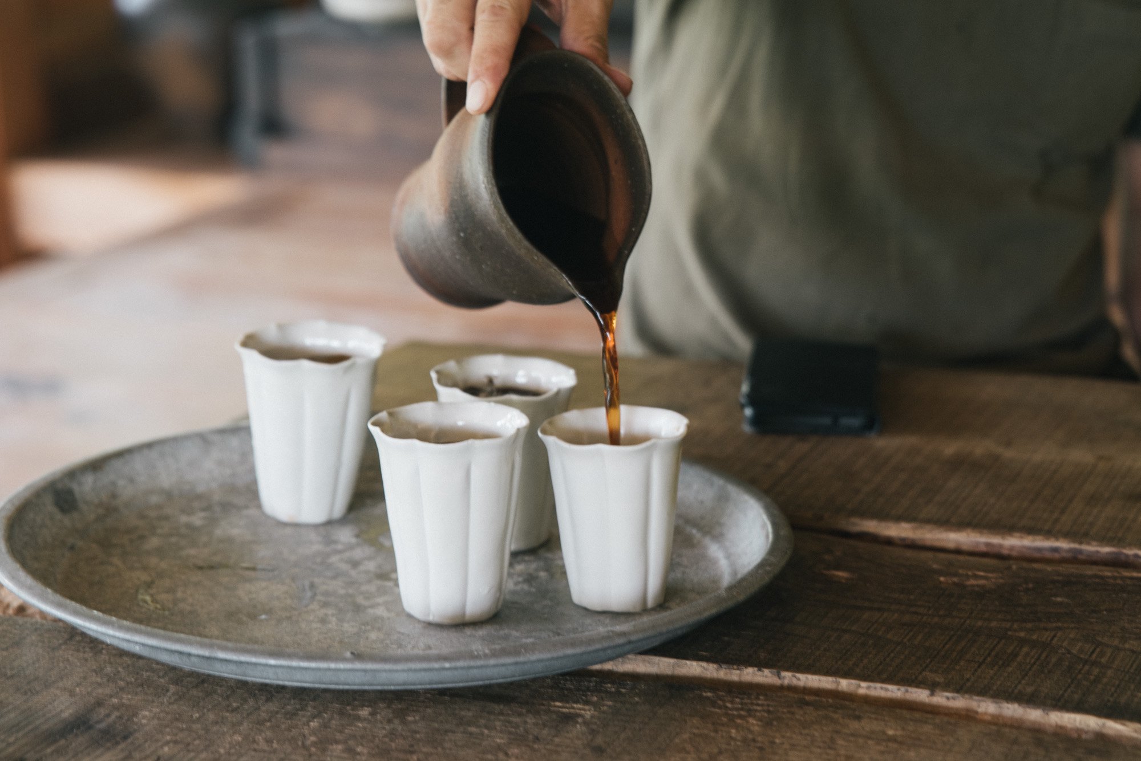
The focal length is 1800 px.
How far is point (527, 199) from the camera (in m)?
0.774
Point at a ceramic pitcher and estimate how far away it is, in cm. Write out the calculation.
Pixel: (525, 184)
Edge pixels: (427, 289), (616, 86)
Apparent span = sqrt((616 - 427)^2 + (289 - 86)^2) = 277 px
Real span ≈ 11.2 cm
Distance from the camera = focal length * real span / apparent span = 1800 * 11.2 / 277 = 72.8 cm
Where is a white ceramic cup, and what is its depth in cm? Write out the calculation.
Pixel: (450, 503)
Edge pixels: (448, 402), (453, 621)
Apparent span = sqrt((453 - 448)^2 + (621 - 402)^2) = 219 px
Real span ≈ 8.3 cm
Distance from the camera = focal length * real span / apparent span = 1800 * 8.3 / 219 = 68.2 cm
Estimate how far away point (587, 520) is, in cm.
69.4
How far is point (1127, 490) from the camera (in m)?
0.833
